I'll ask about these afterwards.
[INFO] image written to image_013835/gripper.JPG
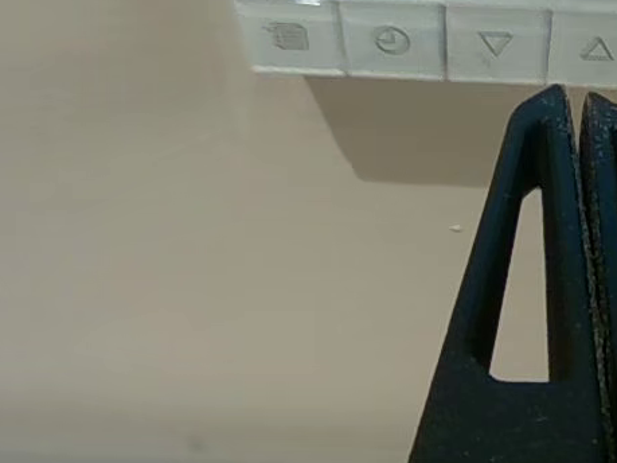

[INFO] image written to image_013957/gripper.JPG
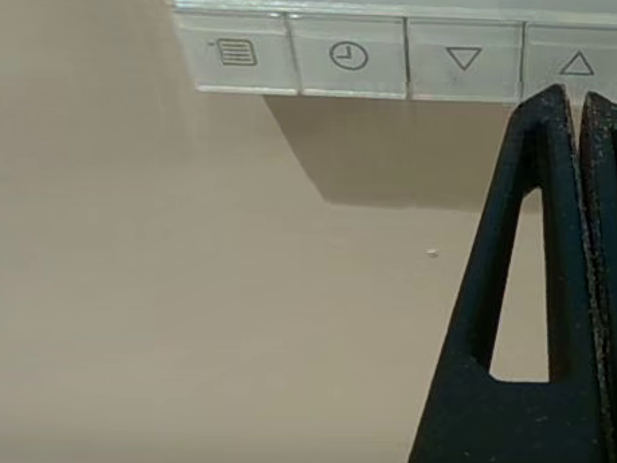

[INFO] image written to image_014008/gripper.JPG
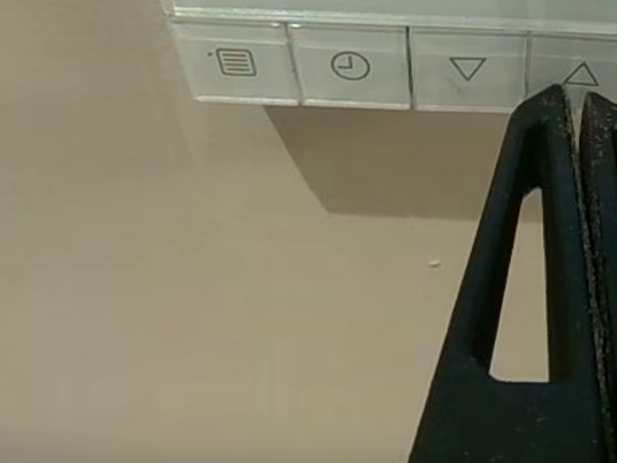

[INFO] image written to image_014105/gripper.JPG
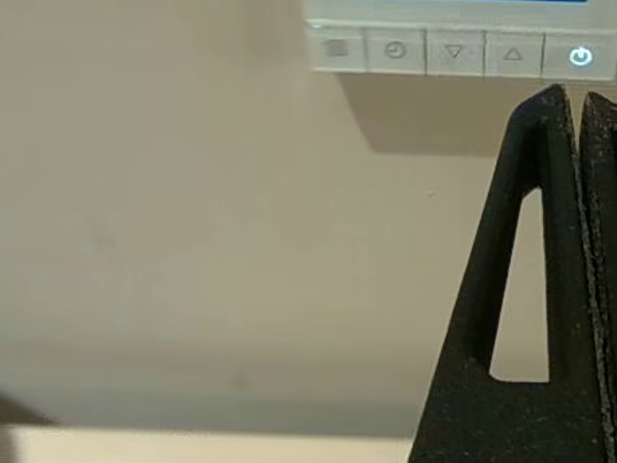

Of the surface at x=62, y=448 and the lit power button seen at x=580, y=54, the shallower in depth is the lit power button seen at x=580, y=54.
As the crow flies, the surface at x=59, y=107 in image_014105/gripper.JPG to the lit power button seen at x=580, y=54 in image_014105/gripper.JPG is 168 mm.
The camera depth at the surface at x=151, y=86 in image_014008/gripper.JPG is 158 mm.
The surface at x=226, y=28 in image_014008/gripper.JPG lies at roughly 122 mm from the camera.
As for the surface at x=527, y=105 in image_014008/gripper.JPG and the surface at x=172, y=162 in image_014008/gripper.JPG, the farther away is the surface at x=172, y=162 in image_014008/gripper.JPG.
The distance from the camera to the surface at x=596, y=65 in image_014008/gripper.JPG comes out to 113 mm.
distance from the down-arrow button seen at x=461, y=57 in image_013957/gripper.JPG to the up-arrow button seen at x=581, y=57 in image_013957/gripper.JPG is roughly 17 mm
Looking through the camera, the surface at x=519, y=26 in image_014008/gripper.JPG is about 112 mm away.
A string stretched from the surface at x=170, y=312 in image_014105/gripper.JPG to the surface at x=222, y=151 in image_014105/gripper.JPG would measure 94 mm.
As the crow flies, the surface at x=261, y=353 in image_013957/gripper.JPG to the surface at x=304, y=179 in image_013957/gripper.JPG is 69 mm.
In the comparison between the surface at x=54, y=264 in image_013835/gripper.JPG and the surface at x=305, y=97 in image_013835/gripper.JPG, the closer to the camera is the surface at x=305, y=97 in image_013835/gripper.JPG.
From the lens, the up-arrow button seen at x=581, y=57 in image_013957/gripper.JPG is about 116 mm away.
